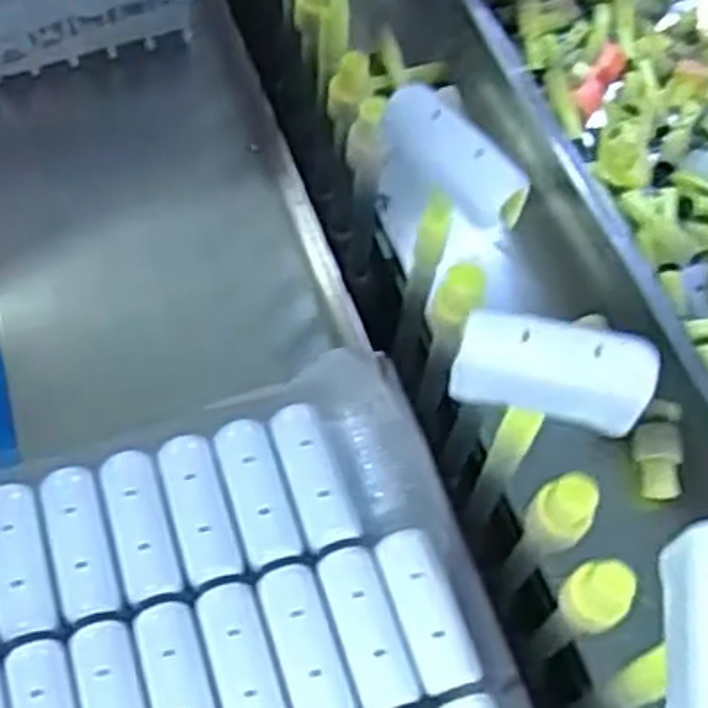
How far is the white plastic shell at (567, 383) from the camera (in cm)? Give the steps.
Opposite edges: (458, 348), (655, 394)
Physical size ~ 8.4 cm
Size in pixels = sqrt((655 - 458)**2 + (394 - 348)**2) = 202 px
Focal length ~ 1010 px
Depth = focal length * physical size / size in pixels = 1010 * 8.4 / 202 = 42.0 cm
